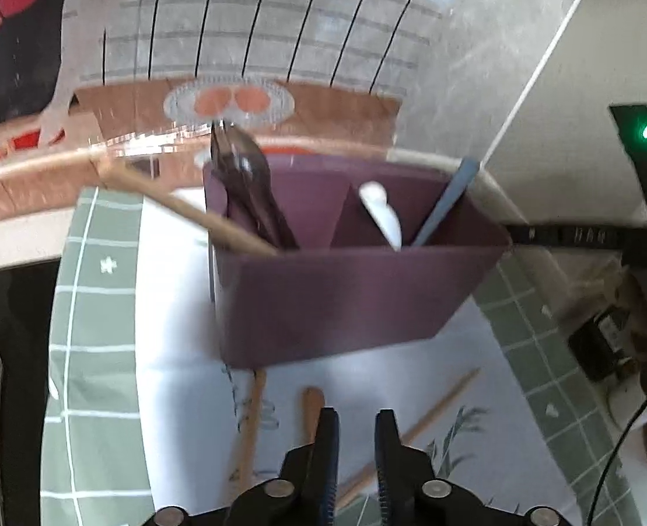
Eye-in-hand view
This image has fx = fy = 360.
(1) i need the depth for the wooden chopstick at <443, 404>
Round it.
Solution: 24 cm.
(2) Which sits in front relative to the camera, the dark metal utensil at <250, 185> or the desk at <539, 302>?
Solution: The dark metal utensil.
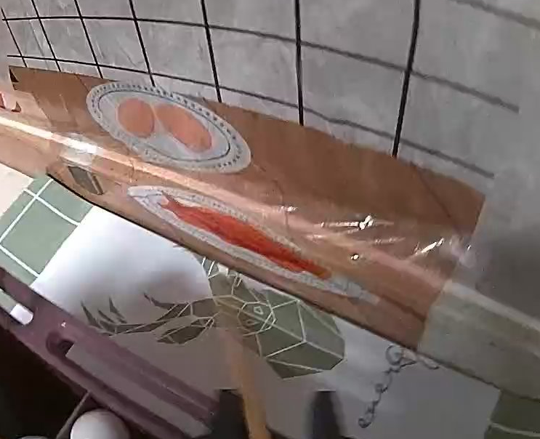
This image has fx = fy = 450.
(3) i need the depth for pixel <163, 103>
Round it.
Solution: 22 cm.
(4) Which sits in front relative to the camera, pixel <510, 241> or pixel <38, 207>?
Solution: Pixel <510, 241>.
